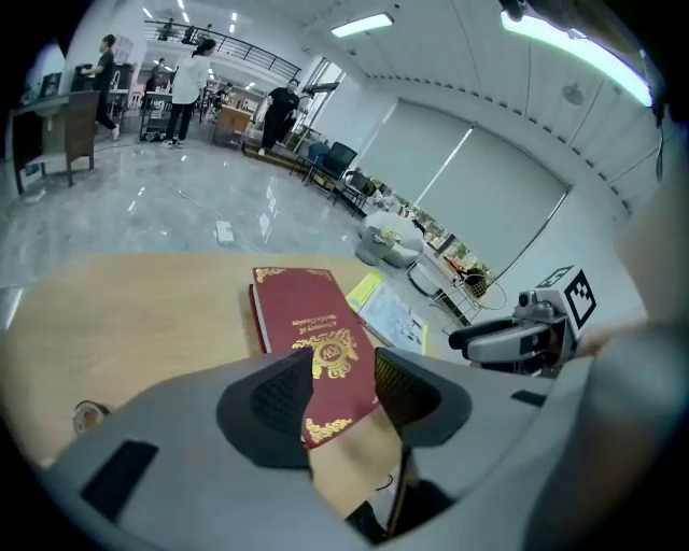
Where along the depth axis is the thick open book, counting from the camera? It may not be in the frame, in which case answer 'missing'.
missing
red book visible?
Yes
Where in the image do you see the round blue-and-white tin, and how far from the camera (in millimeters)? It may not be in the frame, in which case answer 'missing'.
missing
